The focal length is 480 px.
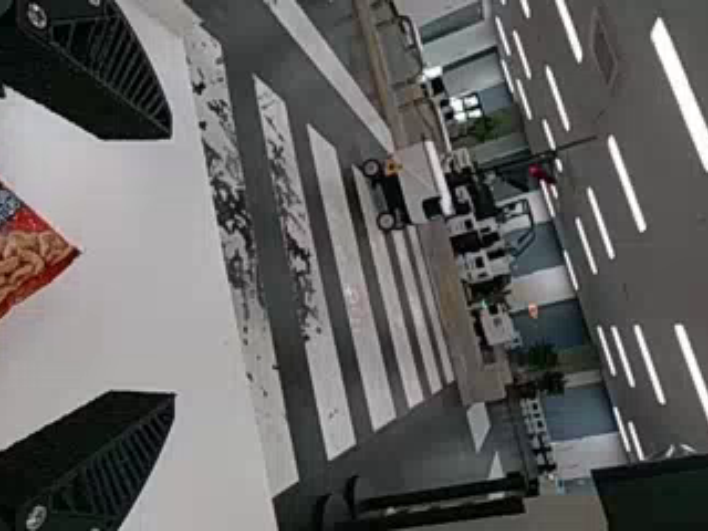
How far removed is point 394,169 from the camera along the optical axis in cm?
463.9

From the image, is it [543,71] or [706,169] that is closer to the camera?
[706,169]

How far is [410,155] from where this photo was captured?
4627mm

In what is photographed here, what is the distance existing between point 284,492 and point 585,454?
14.068 meters

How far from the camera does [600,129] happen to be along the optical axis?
633.8 cm

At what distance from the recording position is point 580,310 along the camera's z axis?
1422.6 cm

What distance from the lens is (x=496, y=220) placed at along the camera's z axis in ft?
33.938

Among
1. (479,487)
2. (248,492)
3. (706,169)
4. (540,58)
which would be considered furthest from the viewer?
(540,58)

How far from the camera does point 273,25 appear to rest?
350.8cm

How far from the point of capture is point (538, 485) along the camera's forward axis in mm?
11416

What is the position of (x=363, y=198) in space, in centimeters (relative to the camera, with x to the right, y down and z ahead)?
(9.0, -63.2, 450.4)

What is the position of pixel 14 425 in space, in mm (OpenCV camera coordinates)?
(-260, 123, 362)

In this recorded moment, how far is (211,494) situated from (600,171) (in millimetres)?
7660

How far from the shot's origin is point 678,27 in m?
3.510

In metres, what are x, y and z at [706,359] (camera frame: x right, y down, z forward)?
(3.622, 0.967, 4.928)

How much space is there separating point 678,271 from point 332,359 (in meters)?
4.167

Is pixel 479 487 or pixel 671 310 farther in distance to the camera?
pixel 671 310

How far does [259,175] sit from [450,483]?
353.3cm

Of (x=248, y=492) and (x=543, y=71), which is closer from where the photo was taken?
(x=248, y=492)

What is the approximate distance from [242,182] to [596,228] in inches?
308.38

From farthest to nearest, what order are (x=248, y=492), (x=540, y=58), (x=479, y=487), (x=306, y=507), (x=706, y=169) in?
(x=540, y=58) > (x=706, y=169) > (x=479, y=487) > (x=306, y=507) > (x=248, y=492)

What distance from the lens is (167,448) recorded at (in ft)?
1.624

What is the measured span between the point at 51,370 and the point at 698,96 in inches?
172.21
